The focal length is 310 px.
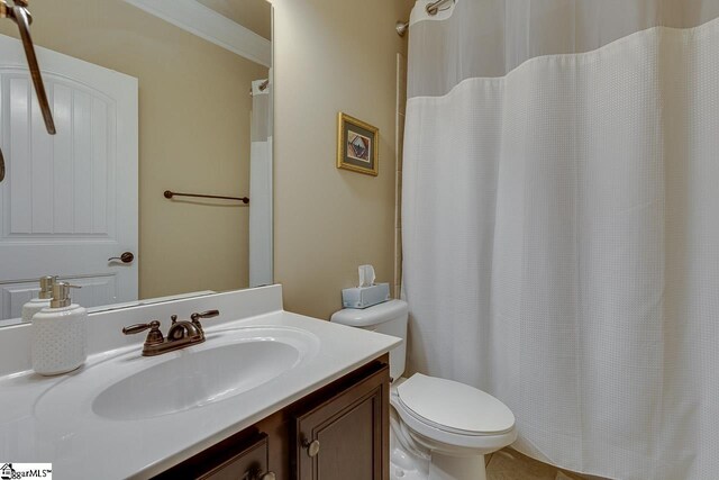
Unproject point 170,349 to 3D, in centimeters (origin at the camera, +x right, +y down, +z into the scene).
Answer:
(-46, 27, 75)

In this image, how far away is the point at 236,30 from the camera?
1014mm

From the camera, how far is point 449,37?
1.46 meters

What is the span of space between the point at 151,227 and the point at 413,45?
146cm

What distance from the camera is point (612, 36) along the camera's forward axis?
105 centimetres

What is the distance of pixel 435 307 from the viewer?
1.49 metres

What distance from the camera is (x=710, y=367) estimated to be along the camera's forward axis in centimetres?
95

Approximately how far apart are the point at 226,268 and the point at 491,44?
141 cm

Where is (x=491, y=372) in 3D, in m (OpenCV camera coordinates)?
(0.57, 0.57, 1.32)

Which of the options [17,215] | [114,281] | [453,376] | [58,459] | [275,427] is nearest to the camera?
[58,459]

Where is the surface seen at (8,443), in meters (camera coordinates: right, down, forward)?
(-0.48, 0.28, 0.42)

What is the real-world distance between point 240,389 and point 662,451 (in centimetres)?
135

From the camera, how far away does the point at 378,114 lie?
1.56m

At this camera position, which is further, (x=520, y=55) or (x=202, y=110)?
(x=520, y=55)

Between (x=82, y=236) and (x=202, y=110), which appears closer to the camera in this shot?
(x=82, y=236)

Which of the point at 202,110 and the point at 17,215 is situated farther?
the point at 202,110

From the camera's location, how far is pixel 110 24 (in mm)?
774

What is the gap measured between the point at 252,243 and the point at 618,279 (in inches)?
49.1

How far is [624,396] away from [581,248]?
51cm

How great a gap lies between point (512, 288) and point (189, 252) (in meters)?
1.16

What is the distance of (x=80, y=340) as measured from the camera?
0.63m

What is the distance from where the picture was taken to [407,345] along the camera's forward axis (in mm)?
1555

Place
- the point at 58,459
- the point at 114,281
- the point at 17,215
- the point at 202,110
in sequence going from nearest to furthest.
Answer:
the point at 58,459 < the point at 17,215 < the point at 114,281 < the point at 202,110
